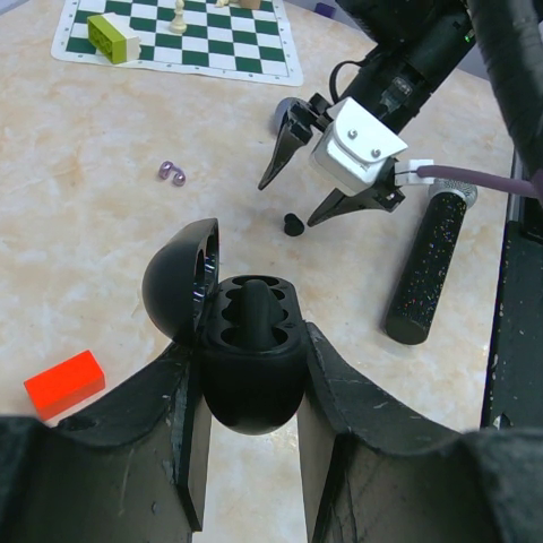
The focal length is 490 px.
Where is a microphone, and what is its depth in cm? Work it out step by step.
Pixel: (412, 306)
Opposite edges: (409, 254), (447, 267)
Apparent span = √((447 - 409)² + (267 - 254)²) = 40 px
Physical span ≈ 3.7 cm
Distance = focal length × physical span / apparent span = 490 × 3.7 / 40 = 45.3 cm
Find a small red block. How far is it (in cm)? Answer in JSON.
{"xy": [66, 384], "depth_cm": 34.5}
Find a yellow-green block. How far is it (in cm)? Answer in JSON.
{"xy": [112, 36], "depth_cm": 60.8}
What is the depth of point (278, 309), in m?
0.117
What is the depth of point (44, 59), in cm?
60.8
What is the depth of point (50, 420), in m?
0.349
